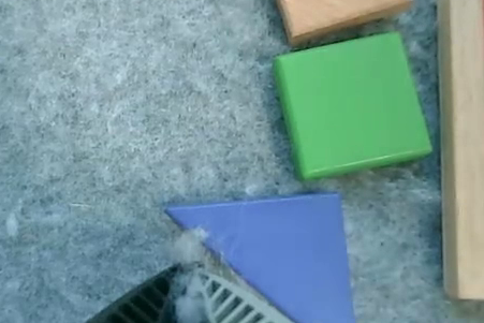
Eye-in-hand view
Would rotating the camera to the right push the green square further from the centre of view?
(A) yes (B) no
B
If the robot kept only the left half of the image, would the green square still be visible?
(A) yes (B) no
B
